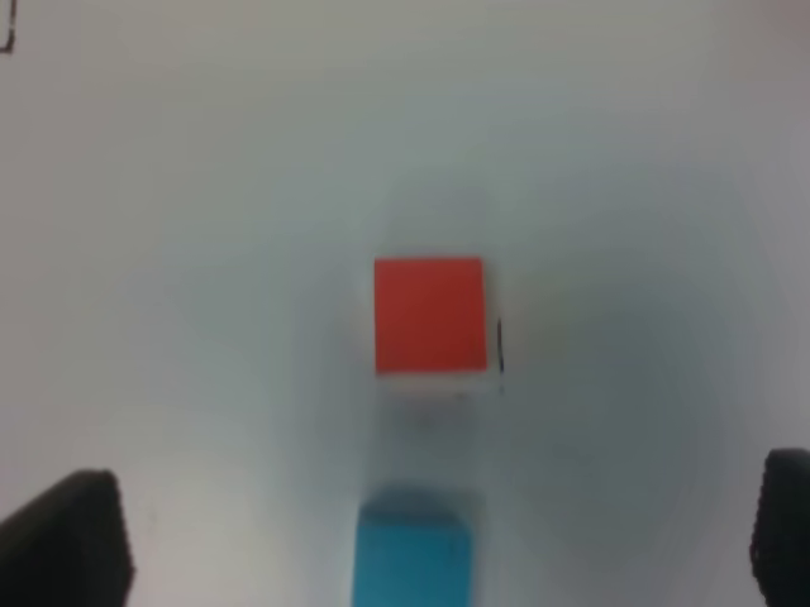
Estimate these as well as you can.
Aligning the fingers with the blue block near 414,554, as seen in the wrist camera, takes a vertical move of 105 millimetres down.
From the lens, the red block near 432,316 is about 272 millimetres away.
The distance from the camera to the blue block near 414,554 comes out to 262 millimetres.
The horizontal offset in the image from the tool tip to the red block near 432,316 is 11 millimetres right.
